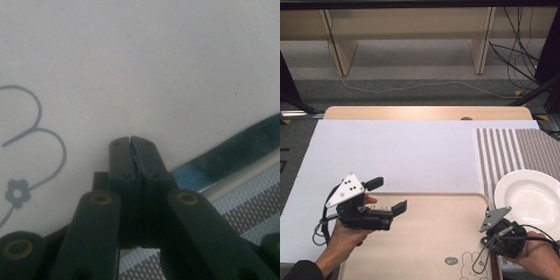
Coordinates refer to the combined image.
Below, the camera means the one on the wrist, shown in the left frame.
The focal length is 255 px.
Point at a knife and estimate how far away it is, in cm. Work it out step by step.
Location: (261, 140)
Opposite edges: (253, 125), (269, 153)
Size in pixels = sqrt((269 - 253)^2 + (153 - 125)^2) = 32 px
True size: about 1.4 cm
Depth = focal length * true size / size in pixels = 255 * 1.4 / 32 = 11.2 cm
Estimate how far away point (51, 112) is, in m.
0.117
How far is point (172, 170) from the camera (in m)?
0.096
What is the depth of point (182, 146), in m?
0.116
